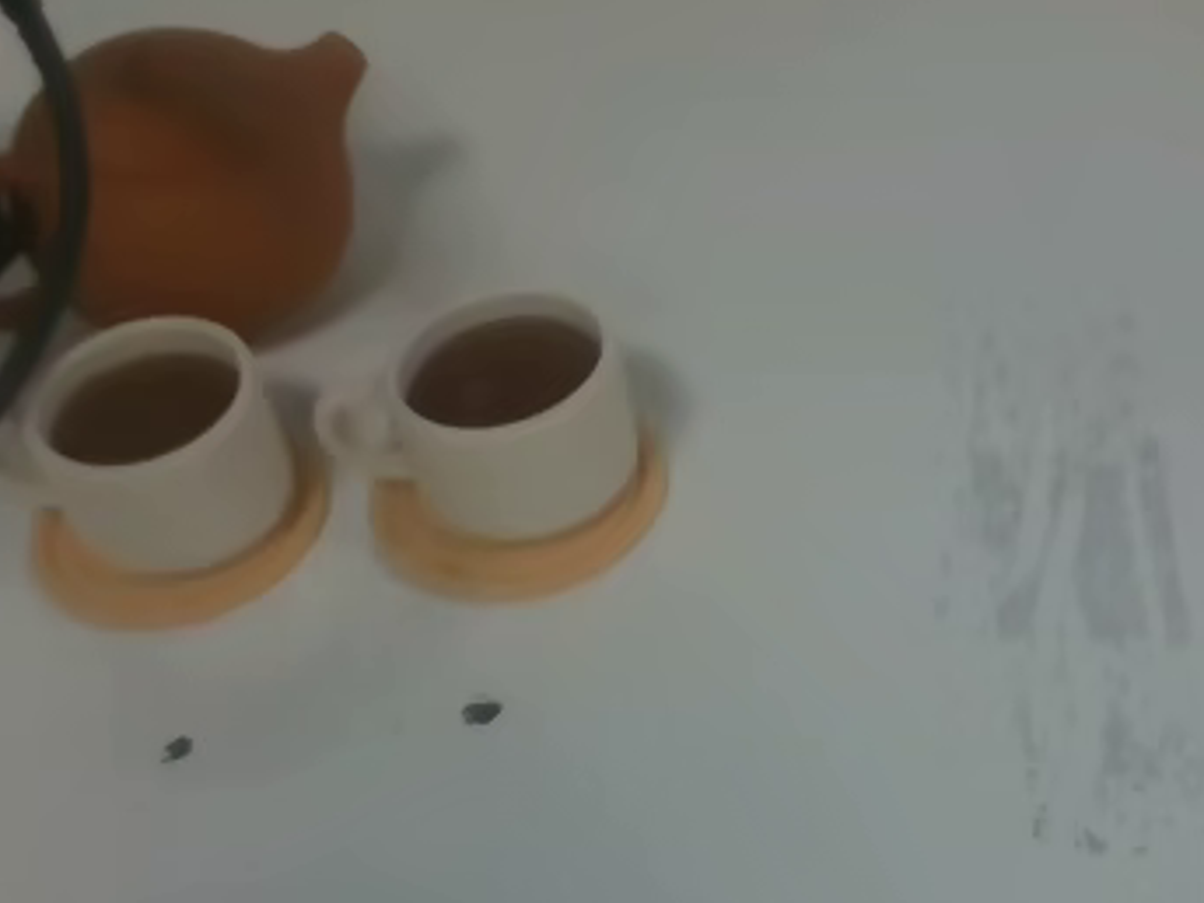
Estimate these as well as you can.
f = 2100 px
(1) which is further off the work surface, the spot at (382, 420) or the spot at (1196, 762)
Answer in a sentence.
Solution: The one that's higher is the spot at (382, 420).
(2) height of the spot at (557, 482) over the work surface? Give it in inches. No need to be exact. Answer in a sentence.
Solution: Measured up from the work surface, the spot at (557, 482) is at 1 inch.
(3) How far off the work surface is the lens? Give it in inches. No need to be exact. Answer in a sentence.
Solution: The camera is 14 inches above the work surface.
